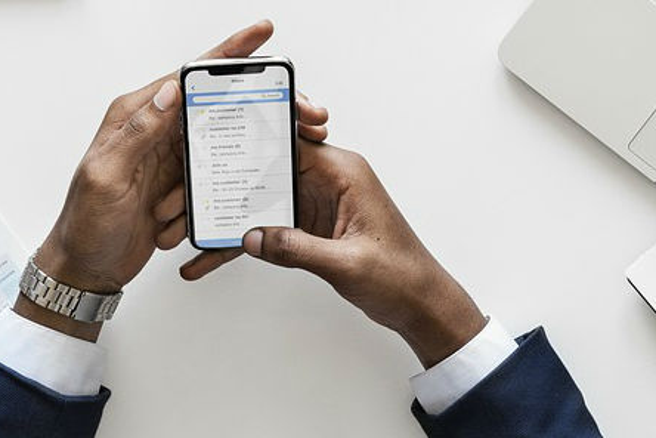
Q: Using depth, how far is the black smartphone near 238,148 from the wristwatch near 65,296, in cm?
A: 15.6 centimetres.
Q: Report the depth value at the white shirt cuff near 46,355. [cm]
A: 102.7 centimetres.
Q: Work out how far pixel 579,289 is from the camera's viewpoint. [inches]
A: 42.5 inches.
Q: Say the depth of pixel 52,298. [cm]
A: 101.8 centimetres.
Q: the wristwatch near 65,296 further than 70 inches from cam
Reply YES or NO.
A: NO.
